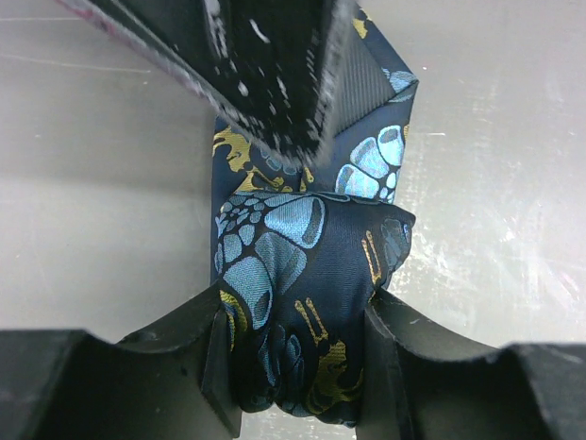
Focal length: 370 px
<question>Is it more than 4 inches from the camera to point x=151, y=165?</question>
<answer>Yes.</answer>
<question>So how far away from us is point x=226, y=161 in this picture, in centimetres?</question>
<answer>14.9</answer>
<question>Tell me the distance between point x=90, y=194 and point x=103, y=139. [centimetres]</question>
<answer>2.4</answer>
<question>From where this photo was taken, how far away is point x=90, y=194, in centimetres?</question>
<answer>15.6</answer>
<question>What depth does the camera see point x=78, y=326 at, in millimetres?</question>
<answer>160</answer>
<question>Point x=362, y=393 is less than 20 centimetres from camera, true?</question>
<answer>Yes.</answer>
